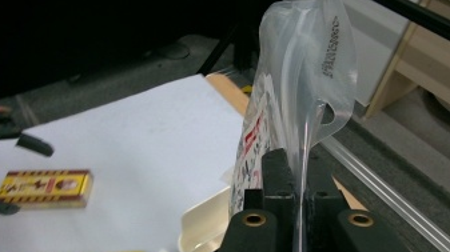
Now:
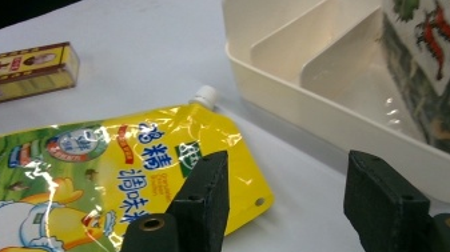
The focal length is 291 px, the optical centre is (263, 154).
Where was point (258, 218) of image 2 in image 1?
out of view
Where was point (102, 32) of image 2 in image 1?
[115, 149]
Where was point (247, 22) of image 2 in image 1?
[199, 219]
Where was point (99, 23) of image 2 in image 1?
[116, 136]
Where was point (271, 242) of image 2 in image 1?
out of view
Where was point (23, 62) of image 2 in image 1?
[55, 184]
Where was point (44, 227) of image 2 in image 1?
out of view
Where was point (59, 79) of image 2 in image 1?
[75, 203]
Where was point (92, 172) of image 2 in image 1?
out of view
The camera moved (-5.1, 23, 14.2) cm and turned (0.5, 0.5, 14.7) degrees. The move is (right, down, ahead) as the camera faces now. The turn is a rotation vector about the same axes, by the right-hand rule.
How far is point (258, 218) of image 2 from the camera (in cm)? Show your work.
In image 1: out of view, so can't triangulate
Depth ≈ 20.0 cm
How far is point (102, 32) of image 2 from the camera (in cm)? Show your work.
In image 1: (115, 149)
Lens distortion: small
Corrected for the turn = (115, 149) rotated by (-0.5, -0.5, -14.7) degrees = (116, 190)
Parallax in y = 190 - 32 = 158 px
Pixels from centre = 190 - 154 = 36 px
Depth = (focal length · move down - pixels from centre · move ahead) / parallax = (291 · 23 - 36 · 14.2) / 158 = (6693 - 511.2) / 158 = 6181.8 / 158 = 39.1 cm
